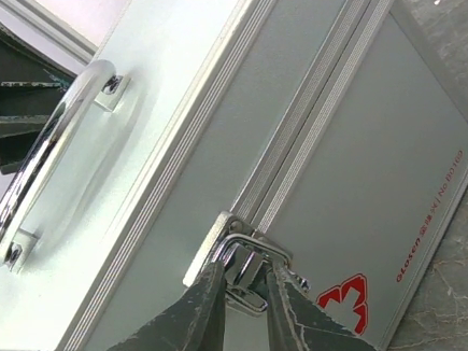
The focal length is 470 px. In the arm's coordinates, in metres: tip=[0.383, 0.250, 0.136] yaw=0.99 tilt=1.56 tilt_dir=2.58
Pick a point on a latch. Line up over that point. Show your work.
Latch: pixel (237, 246)
Spot straight below the gripper: (254, 276)
Gap right in the image ~ -0.002 m
Gap up in the image ~ 0.009 m
Image right, in the arm's axes = (cos(yaw), sin(yaw)) = (cos(0.99), sin(0.99)) = (0.549, 0.836)
Image up, in the arm's axes = (-sin(yaw), cos(yaw)) = (-0.836, 0.549)
Move = gap right * image right + gap up * image up = -0.002 * (0.549, 0.836) + 0.009 * (-0.836, 0.549) = (-0.009, 0.003) m
Target = tip + move = (0.383, 0.250) + (-0.009, 0.003) = (0.374, 0.253) m
Length of the move = sqrt((-0.009)**2 + 0.003**2) = 0.009 m
Lined up to begin with (within 0.02 m)? 0.009 < 0.02, so yes
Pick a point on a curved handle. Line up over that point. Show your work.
Curved handle: pixel (98, 86)
Spot straight below the gripper: (254, 276)
Gap right in the image ~ -0.029 m
Gap up in the image ~ 0.068 m
Image right, in the arm's axes = (cos(yaw), sin(yaw)) = (cos(0.99), sin(0.99)) = (0.549, 0.836)
Image up, in the arm's axes = (-sin(yaw), cos(yaw)) = (-0.836, 0.549)
Move = gap right * image right + gap up * image up = -0.029 * (0.549, 0.836) + 0.068 * (-0.836, 0.549) = (-0.073, 0.013) m
Target = tip + move = (0.383, 0.250) + (-0.073, 0.013) = (0.310, 0.263) m
Length of the move = sqrt((-0.073)**2 + 0.013**2) = 0.074 m
Lined up to begin with (within 0.02 m)? 0.074 >= 0.02, so no
